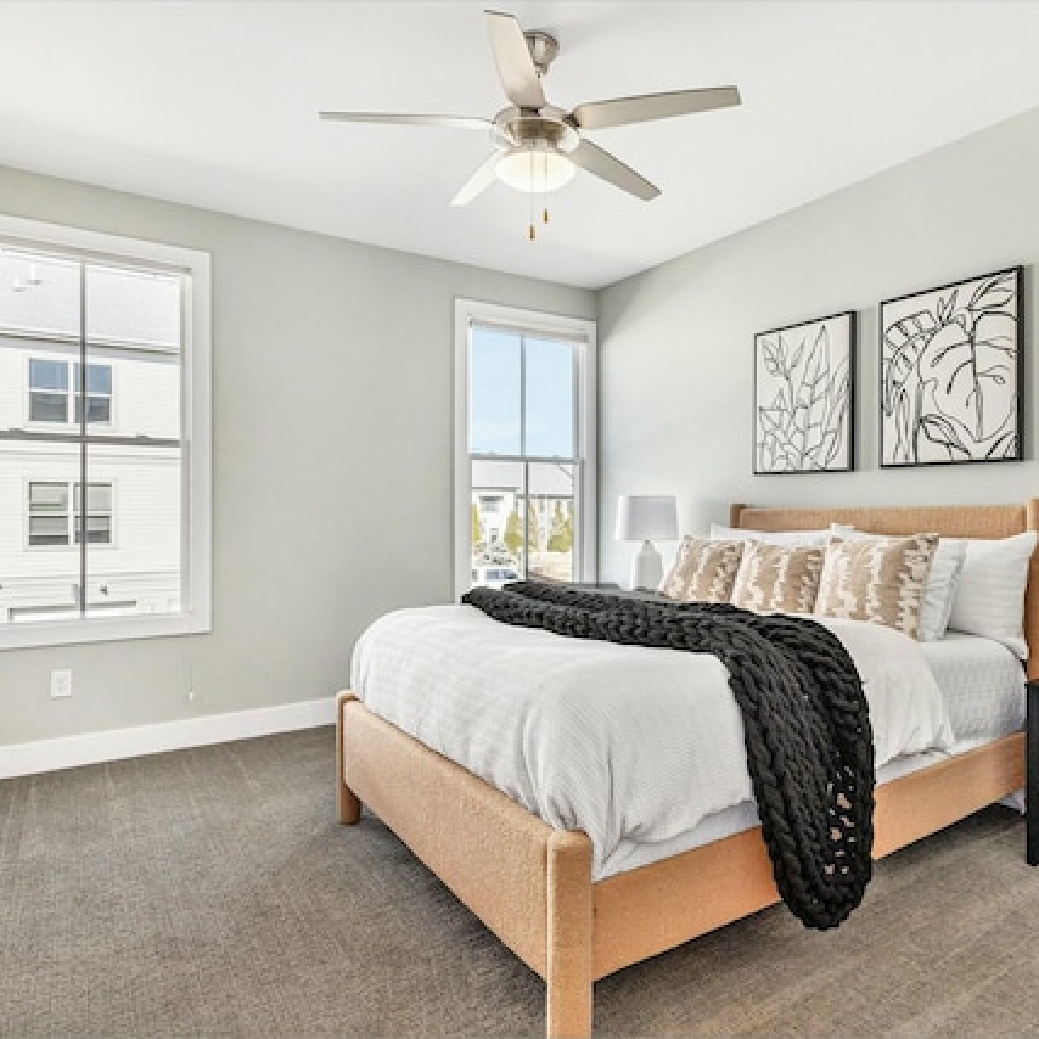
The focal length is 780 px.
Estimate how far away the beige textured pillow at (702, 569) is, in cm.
352.7
